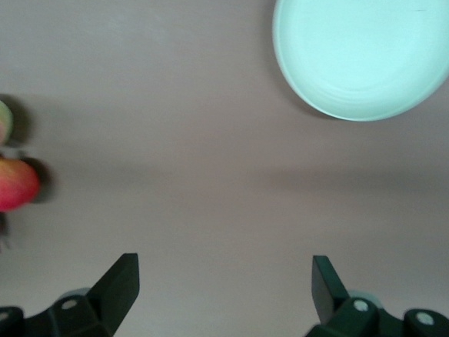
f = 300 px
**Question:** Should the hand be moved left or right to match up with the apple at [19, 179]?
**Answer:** The apple at [19, 179]? left.

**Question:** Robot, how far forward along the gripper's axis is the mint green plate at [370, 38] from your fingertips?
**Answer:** 23.5 cm ahead.

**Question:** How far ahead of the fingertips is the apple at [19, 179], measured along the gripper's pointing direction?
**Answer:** Close to 26.7 cm.

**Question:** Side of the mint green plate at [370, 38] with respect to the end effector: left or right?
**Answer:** Pretty sure it's right.

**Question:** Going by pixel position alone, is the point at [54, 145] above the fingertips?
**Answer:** Yes.

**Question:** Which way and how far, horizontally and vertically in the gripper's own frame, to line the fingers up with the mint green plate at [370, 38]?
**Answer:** Shift 16.9 cm to the right and 18.0 cm up.

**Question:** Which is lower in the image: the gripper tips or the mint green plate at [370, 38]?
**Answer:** In the image, the gripper tips appear lower than the mint green plate at [370, 38].

